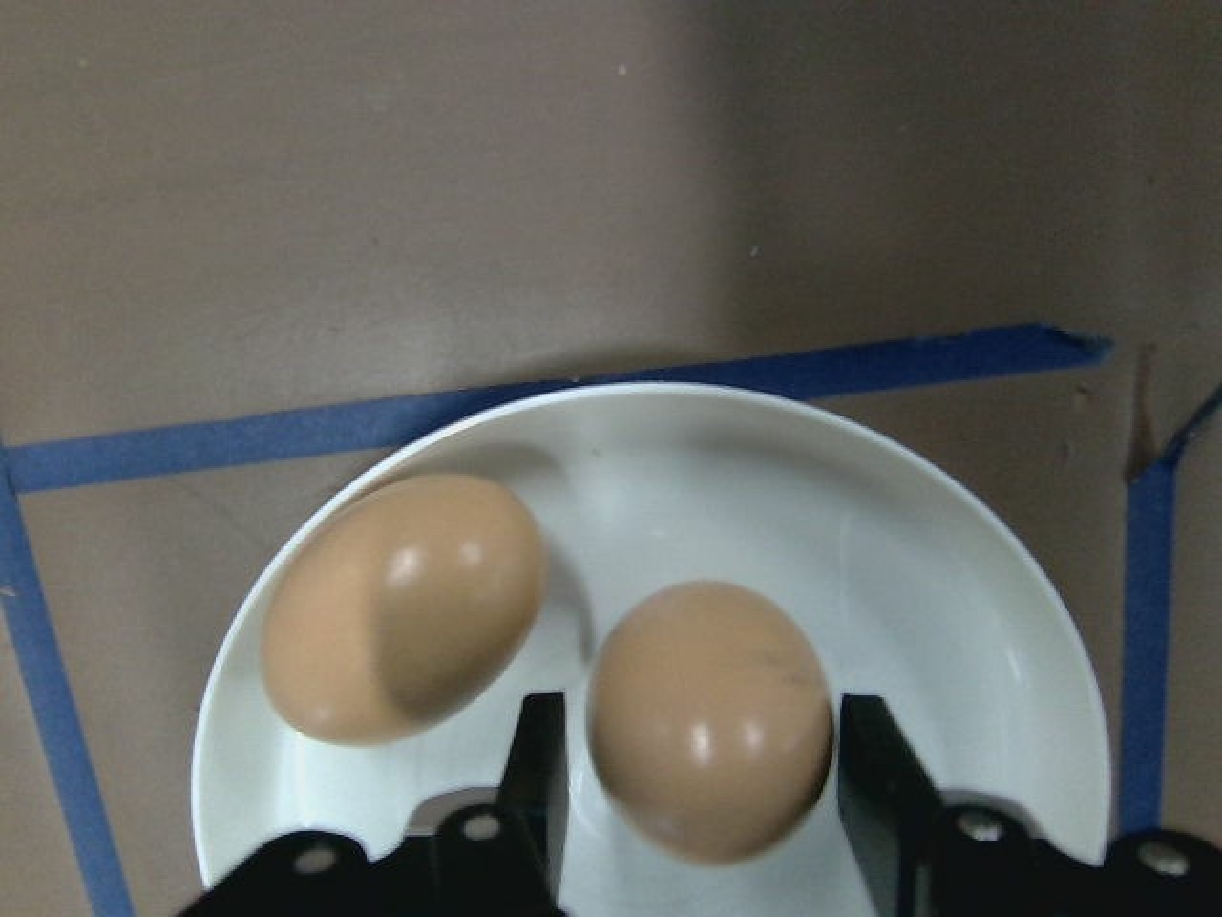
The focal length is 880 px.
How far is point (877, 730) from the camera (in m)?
0.14
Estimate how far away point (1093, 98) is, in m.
0.17
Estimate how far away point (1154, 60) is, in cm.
16.8
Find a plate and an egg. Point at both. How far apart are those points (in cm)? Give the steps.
Plate: pixel (955, 574), depth ≈ 18.2 cm
Egg: pixel (709, 717), depth ≈ 13.4 cm
Offset in the image plane ≈ 5.8 cm
Depth offset = 18.2 - 13.4 = 4.8 cm
Straight-line distance = sqrt(offset in the image plane^2 + depth offset^2) = sqrt(5.8^2 + 4.8^2) = 7.5 cm
